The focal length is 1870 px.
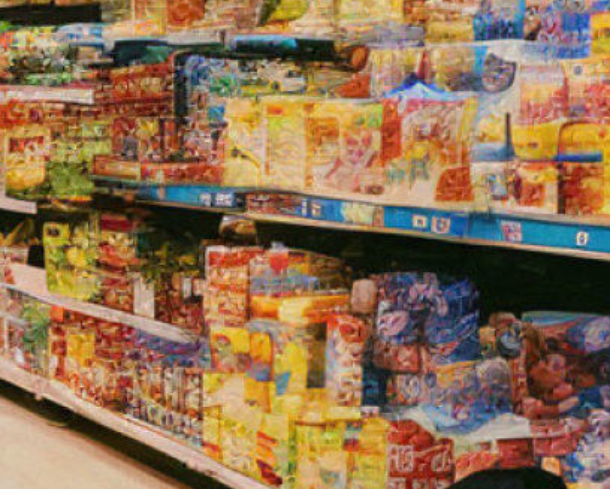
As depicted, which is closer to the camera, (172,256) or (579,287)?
(579,287)

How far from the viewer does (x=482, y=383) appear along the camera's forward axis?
4082 millimetres

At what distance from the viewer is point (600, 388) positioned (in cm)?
387

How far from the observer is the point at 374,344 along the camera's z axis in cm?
430

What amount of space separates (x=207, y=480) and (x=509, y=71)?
1.81 metres

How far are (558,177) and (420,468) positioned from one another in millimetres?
839

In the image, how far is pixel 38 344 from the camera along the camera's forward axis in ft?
21.4

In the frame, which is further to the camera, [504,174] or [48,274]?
[48,274]

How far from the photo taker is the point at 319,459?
4383mm

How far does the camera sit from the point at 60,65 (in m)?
6.72

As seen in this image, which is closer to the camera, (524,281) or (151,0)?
(524,281)

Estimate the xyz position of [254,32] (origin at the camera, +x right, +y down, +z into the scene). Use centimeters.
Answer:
(-14, -61, 535)

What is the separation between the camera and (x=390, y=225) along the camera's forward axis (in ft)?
14.0

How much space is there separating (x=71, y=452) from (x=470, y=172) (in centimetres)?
228

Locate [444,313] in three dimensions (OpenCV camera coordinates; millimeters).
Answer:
(315, 155, 4199)

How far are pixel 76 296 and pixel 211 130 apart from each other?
1.12 meters

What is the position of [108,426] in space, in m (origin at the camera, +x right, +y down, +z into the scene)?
(-0.62, 0.58, 5.92)

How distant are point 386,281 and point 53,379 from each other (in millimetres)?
2331

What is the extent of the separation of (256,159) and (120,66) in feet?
3.70

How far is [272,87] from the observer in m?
5.15

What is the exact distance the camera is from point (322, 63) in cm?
518
